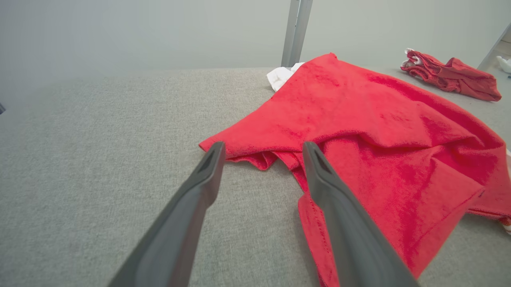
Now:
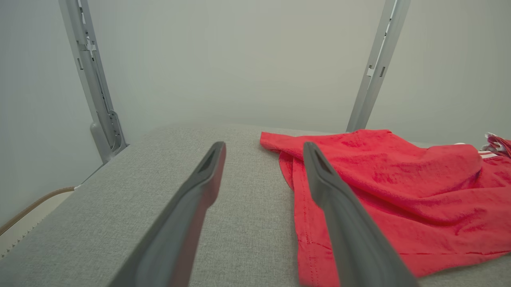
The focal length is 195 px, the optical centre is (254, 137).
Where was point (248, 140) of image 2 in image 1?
[157, 86]
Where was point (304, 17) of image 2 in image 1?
out of view
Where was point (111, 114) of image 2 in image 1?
out of view
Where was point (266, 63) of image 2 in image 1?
out of view
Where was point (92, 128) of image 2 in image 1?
out of view
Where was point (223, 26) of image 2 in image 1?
out of view
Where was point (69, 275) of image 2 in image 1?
out of view
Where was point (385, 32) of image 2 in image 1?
out of view
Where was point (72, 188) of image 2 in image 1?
out of view
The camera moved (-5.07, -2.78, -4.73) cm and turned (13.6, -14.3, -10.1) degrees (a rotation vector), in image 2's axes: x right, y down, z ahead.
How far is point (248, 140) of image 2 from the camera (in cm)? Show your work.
Same point in image 1: (157, 86)
Lens distortion: small
With the camera's turn undone = (157, 86) rotated by (-13.6, 14.3, 10.1) degrees = (220, 125)
Parallax in x = 220 − 248 = -28 px
Pixels from centre = 220 − 254 = -34 px
Depth = (focal length × move right − pixels from centre × move ahead) ÷ parallax = (195 × (-5.07) − (-34) × (-4.73)) ÷ (-28) = (-988.65 − 160.82) ÷ (-28) = -1149.47 ÷ (-28) = 41.1 cm
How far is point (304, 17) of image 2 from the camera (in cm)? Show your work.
Same point in image 1: out of view, so can't triangulate
Depth by eye ≈ 60.5 cm
